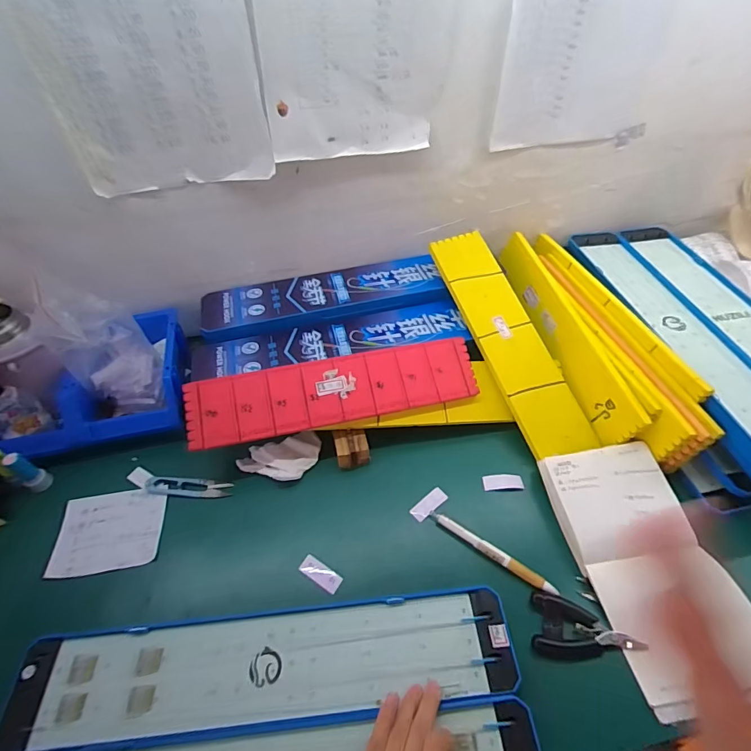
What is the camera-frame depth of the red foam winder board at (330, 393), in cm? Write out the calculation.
Opposite edges: (185, 418), (472, 367)
Actual size across the view: about 35.1 cm
Size in the image = sqrt((472 - 185)^2 + (418 - 367)^2) = 291 px
Focal length: about 430 px
Depth = focal length * actual size / size in the image = 430 * 35.1 / 291 = 51.9 cm
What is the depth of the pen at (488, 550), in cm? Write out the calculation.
Opposite edges: (432, 514), (558, 595)
Actual size across the view: about 15.8 cm
Size in the image = sqrt((558 - 432)^2 + (595 - 514)^2) = 150 px
Depth = focal length * actual size / size in the image = 430 * 15.8 / 150 = 45.3 cm
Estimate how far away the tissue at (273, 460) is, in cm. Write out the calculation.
Opposite edges: (236, 466), (321, 443)
Actual size across the view: about 10.7 cm
Size in the image = sqrt((321 - 236)^2 + (466 - 443)^2) = 88 px
Depth = focal length * actual size / size in the image = 430 * 10.7 / 88 = 52.3 cm
